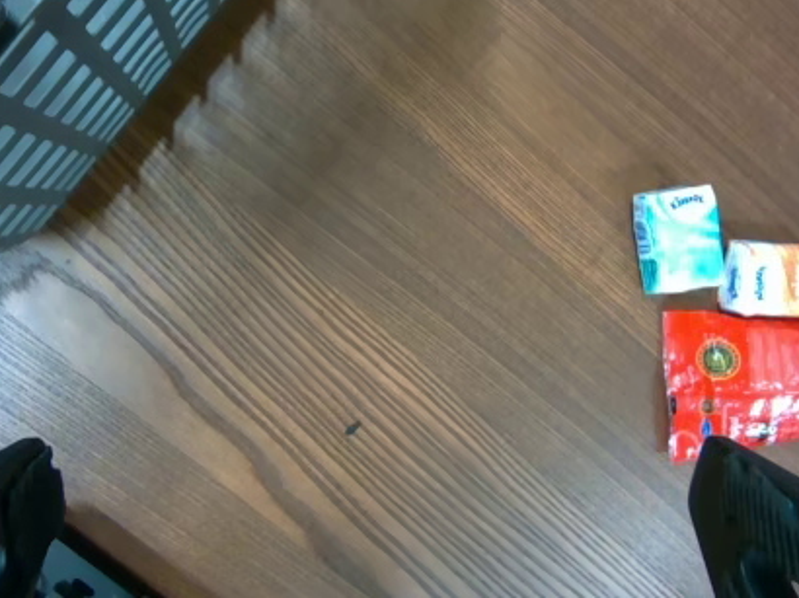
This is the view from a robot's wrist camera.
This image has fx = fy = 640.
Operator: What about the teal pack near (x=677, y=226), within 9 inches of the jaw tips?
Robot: no
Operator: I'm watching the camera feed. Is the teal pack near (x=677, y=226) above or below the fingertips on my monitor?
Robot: above
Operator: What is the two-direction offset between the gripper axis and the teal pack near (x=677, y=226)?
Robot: right: 8.2 inches, down: 4.2 inches
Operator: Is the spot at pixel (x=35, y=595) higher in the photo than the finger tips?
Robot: no
